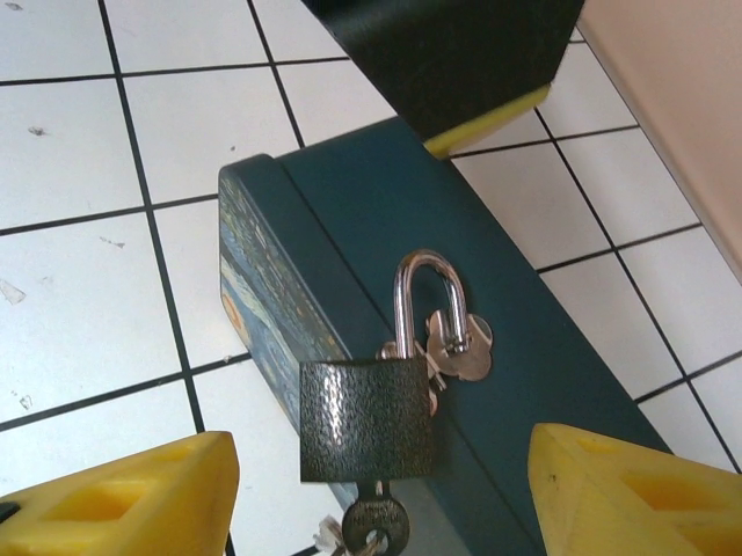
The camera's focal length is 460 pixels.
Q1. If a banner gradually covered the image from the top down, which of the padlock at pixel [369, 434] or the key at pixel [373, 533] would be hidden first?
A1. the padlock

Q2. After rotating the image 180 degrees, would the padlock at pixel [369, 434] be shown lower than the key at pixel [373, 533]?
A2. yes

